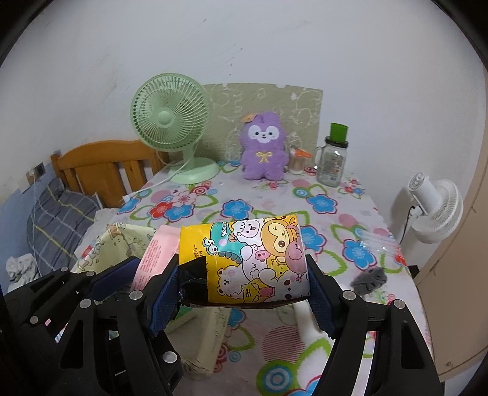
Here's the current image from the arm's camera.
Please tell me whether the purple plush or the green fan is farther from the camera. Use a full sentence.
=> Measured from the camera, the farther of the purple plush and the green fan is the purple plush.
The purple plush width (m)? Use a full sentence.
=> The physical width of the purple plush comes out to 0.120m.
